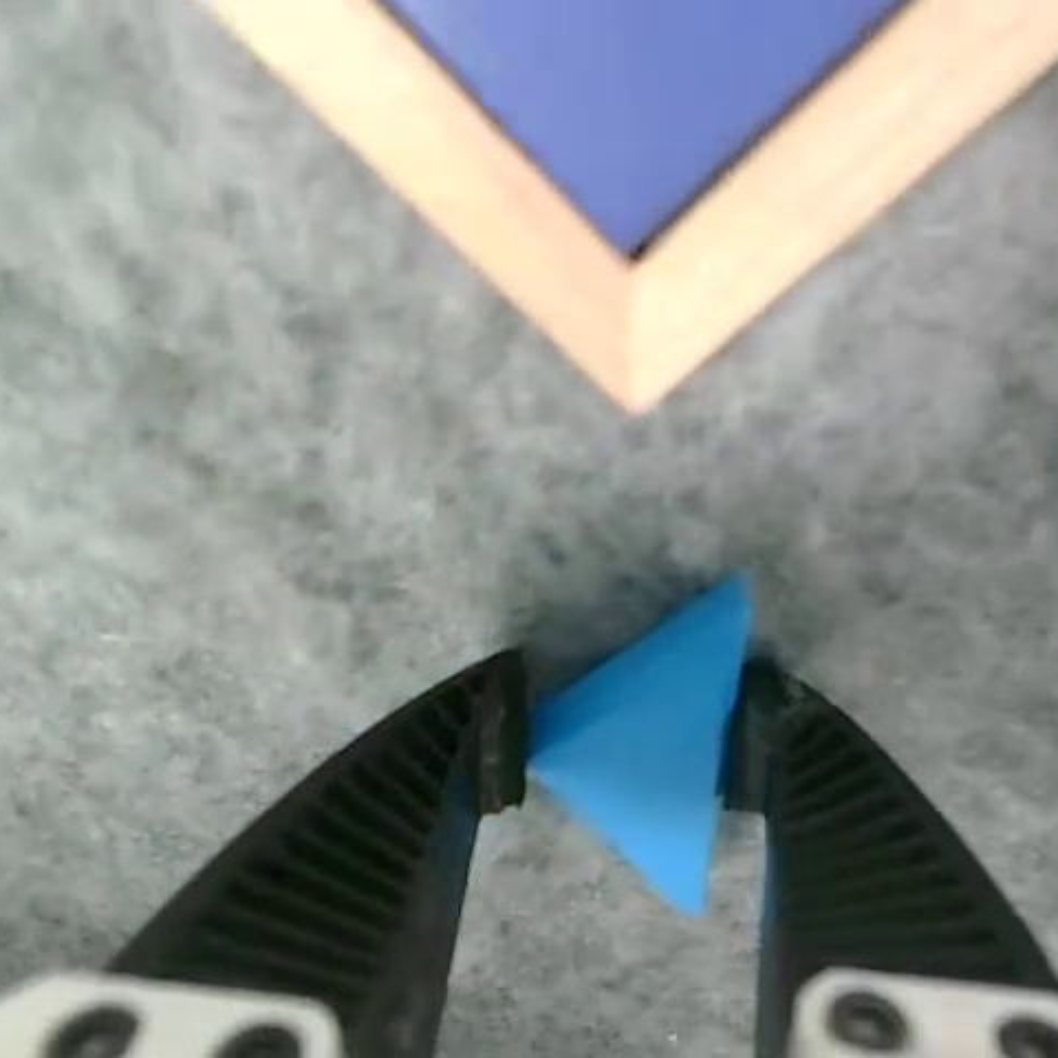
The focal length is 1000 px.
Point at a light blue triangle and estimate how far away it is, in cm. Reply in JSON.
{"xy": [649, 735], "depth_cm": 11.3}
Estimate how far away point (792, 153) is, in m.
0.081
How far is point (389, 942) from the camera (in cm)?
8.3
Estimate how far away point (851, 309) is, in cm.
9.8
